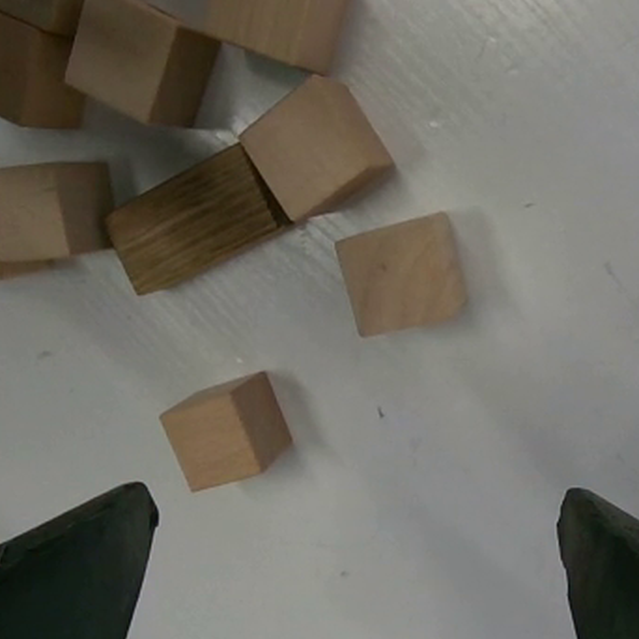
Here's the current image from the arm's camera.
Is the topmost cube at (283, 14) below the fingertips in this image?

No.

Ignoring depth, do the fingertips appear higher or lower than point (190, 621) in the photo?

In the photo, the fingertips appear higher than point (190, 621).

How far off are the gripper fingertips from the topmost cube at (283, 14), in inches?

The gap is 5.5 in.

